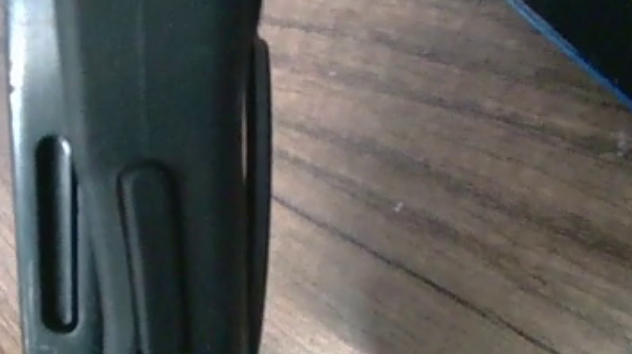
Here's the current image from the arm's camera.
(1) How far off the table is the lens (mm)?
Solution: 130 millimeters.
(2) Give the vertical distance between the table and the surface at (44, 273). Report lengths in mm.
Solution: 103 millimeters.
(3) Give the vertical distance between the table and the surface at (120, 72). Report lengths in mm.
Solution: 106 millimeters.
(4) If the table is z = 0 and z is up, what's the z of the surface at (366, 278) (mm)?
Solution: 0 millimeters.
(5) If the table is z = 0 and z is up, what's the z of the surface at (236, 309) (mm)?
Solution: 95 millimeters.
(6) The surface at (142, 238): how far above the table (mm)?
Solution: 103 millimeters.
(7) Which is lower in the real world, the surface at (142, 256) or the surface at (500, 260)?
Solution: The surface at (500, 260).
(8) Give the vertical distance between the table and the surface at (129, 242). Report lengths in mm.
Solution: 103 millimeters.
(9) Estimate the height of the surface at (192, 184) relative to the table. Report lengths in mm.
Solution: 101 millimeters.
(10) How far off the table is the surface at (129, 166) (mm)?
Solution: 105 millimeters.
